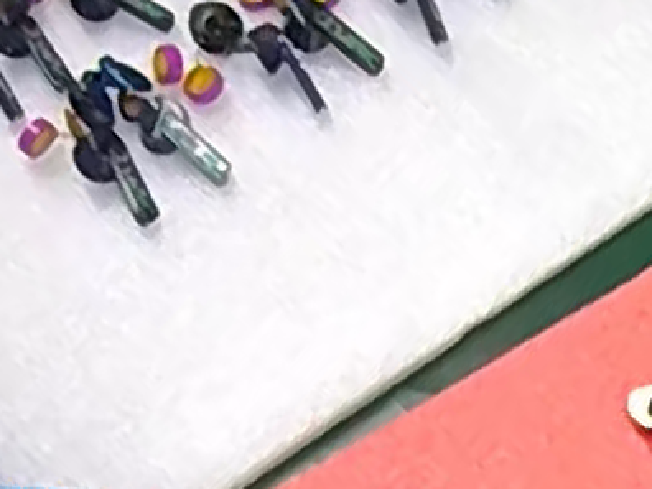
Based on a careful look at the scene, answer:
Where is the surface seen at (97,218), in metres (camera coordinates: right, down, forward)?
(-0.066, -0.008, 0.372)

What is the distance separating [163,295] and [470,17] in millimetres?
129

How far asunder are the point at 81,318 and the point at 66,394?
23 mm

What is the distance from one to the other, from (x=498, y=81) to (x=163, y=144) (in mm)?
101

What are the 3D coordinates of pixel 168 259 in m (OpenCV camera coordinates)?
(-0.045, 0.004, 0.363)

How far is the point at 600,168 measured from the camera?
1.189ft

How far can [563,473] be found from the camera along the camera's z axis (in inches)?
12.36

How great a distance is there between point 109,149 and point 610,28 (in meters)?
0.155

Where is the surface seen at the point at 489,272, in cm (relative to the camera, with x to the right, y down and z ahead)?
(4.5, 0.8, 34.8)

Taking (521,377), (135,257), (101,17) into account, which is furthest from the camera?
(101,17)

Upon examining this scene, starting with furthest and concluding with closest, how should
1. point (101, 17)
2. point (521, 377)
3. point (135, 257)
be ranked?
point (101, 17) → point (135, 257) → point (521, 377)

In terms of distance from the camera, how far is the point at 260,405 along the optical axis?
0.335 metres

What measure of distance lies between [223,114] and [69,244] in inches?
2.41

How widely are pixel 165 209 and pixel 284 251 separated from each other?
37 mm

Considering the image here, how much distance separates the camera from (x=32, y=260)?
1.206 ft

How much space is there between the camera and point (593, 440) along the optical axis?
317 mm

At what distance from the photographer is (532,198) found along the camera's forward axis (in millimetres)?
358

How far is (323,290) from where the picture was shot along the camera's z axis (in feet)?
1.161

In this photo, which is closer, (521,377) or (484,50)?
(521,377)

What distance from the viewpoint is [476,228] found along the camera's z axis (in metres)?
0.355

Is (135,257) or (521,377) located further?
(135,257)

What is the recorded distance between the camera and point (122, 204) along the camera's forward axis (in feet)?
1.218
